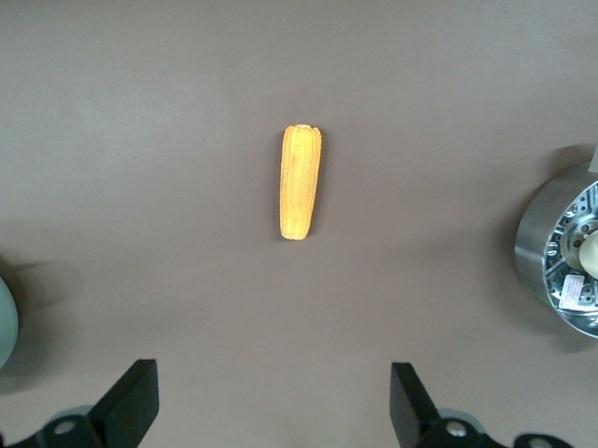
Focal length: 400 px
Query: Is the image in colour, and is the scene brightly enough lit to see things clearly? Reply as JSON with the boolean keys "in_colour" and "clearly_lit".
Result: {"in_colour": true, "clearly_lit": true}
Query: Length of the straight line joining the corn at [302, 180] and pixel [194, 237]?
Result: 19.1 cm
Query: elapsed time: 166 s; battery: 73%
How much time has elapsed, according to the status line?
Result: The elapsed time is 166 seconds.
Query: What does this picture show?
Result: A yellow ear of corn lies on a plain grey surface, with a round metallic object at the right edge, part of a pale greenish object at the left edge and two black gripper fingers at the bottom.
